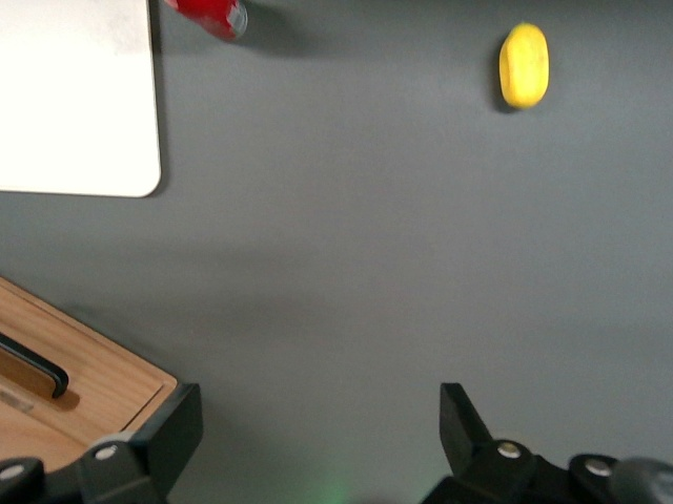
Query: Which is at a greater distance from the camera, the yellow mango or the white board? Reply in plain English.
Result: The white board is the more distant one.
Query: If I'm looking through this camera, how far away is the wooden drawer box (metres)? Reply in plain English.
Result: Somewhere near 0.520 m.
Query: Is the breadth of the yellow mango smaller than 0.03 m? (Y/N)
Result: N
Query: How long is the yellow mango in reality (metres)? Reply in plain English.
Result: Maybe 0.088 m.
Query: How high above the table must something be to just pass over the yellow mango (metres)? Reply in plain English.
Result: Its top is 0.050 m up.
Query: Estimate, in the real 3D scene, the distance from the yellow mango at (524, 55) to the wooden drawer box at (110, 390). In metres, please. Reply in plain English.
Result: ~0.634 m
